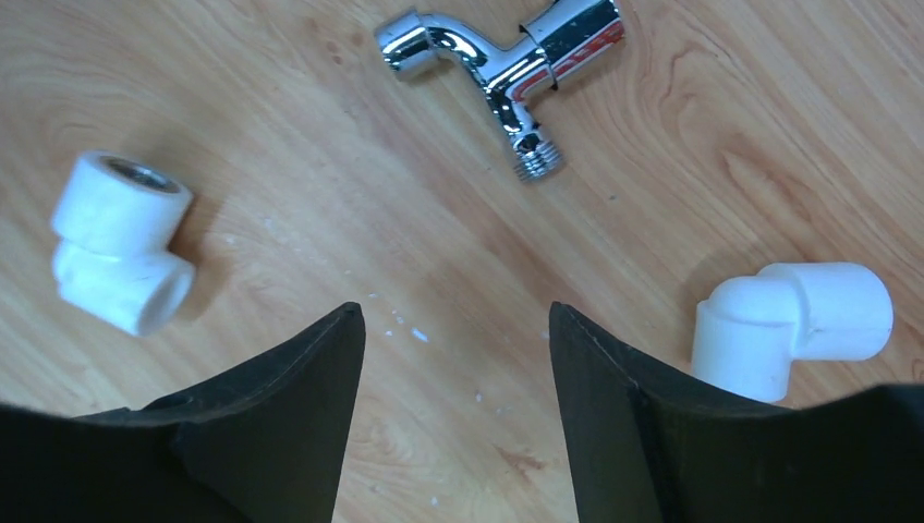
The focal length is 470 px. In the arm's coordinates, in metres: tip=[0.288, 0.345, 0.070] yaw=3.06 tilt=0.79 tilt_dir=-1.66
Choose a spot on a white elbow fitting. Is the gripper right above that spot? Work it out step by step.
White elbow fitting: at (806, 311)
Going straight down, the gripper lands at: (444, 291)
Error right in the picture ≈ 0.129 m
Error up in the picture ≈ -0.004 m
Picture right, in the arm's axes = (cos(yaw), sin(yaw)) = (cos(3.06), sin(3.06)) = (-0.997, 0.082)
Picture up, in the arm's axes = (-sin(yaw), cos(yaw)) = (-0.082, -0.997)
Move = error right * picture right + error up * picture up = 0.129 * (-0.997, 0.082) + (-0.004) * (-0.082, -0.997) = (-0.128, 0.015) m
Target = tip + move = (0.288, 0.345) + (-0.128, 0.015) = (0.160, 0.360) m
Length of the move = sqrt((-0.128)^2 + 0.015^2) = 0.129 m
Lined up (within 0.02 m)? 0.129 >= 0.02, so no
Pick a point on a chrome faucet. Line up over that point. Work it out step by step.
Chrome faucet: at (575, 29)
Going straight down, the gripper lands at: (444, 291)
Error right in the picture ≈ 0.048 m
Error up in the picture ≈ 0.096 m
Picture right, in the arm's axes = (cos(yaw), sin(yaw)) = (cos(3.06), sin(3.06)) = (-0.997, 0.082)
Picture up, in the arm's axes = (-sin(yaw), cos(yaw)) = (-0.082, -0.997)
Move = error right * picture right + error up * picture up = 0.048 * (-0.997, 0.082) + 0.096 * (-0.082, -0.997) = (-0.056, -0.092) m
Target = tip + move = (0.288, 0.345) + (-0.056, -0.092) = (0.232, 0.253) m
Length of the move = sqrt((-0.056)^2 + (-0.092)^2) = 0.108 m
Lined up before moving (within 0.02 m)? 0.108 >= 0.02, so no
